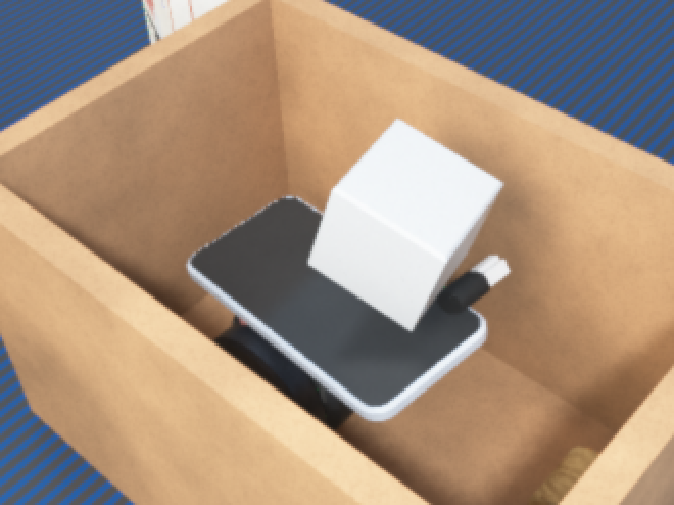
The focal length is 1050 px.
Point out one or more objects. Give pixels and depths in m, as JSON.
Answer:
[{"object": "phone", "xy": [327, 313], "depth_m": 0.483}, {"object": "block", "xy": [403, 223], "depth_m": 0.417}, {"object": "plug", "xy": [472, 285], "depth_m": 0.463}]

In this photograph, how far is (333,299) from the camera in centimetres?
48.9

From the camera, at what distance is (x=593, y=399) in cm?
53.2

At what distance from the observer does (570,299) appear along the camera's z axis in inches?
19.64

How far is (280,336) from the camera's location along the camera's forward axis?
47.7 centimetres

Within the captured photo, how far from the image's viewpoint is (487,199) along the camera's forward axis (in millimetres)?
435

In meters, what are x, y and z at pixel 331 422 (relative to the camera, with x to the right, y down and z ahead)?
(-0.002, 0.082, 0.510)

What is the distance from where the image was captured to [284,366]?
48.7 centimetres

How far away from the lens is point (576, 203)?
45.8 centimetres

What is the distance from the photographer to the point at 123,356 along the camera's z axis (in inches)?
15.94
